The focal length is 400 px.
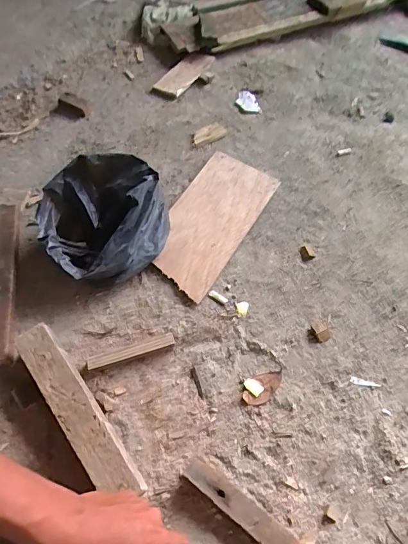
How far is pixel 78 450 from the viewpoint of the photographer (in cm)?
45.8

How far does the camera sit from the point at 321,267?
666mm

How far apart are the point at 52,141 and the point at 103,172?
0.252m

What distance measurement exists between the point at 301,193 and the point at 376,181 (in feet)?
0.538

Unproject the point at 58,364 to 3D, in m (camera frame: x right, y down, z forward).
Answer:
(-0.178, 0.112, 0.493)

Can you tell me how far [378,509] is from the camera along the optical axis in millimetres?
474

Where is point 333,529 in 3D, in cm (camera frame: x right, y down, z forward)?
(14.9, 29.5, 46.3)

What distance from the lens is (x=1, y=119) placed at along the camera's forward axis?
0.786m

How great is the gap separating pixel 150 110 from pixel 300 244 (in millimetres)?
436

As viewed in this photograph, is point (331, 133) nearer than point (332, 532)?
No

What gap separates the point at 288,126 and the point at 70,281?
560 mm

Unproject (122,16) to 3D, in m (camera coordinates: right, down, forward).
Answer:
(-0.206, -0.648, 1.024)

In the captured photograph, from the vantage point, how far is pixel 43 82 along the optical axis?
876 millimetres

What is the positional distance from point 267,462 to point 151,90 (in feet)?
2.515

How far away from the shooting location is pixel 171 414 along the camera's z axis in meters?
0.524

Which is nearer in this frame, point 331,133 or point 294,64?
point 331,133

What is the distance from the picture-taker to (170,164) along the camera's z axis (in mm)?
769

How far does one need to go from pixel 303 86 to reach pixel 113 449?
87.8 cm

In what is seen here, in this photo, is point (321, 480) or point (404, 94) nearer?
point (321, 480)

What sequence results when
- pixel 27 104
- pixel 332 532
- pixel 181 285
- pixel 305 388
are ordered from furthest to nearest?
pixel 27 104
pixel 181 285
pixel 305 388
pixel 332 532

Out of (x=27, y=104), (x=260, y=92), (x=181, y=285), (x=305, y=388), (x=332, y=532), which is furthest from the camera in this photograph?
(x=260, y=92)

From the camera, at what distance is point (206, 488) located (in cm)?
45.9

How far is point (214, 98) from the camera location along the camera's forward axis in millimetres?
901
